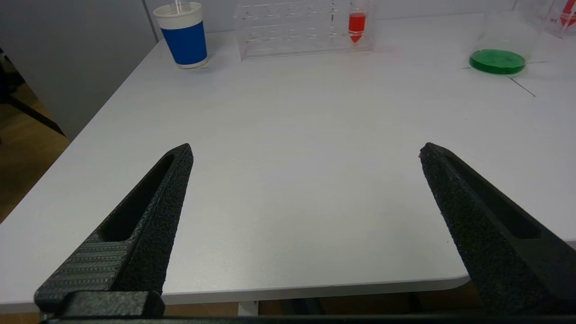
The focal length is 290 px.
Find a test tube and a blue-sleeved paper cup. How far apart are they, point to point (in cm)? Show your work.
Test tube: at (358, 23), depth ≈ 49.3 cm
Blue-sleeved paper cup: at (181, 25), depth ≈ 46.5 cm
Difference in the image plane ≈ 29.4 cm
Depth difference = 49.3 - 46.5 = 2.8 cm
Total distance = √(difference in the image plane² + depth difference²) = √(29.4² + 2.8²) = 29.5 cm
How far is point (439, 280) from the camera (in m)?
0.208
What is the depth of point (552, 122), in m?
0.337
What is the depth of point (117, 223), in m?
0.080
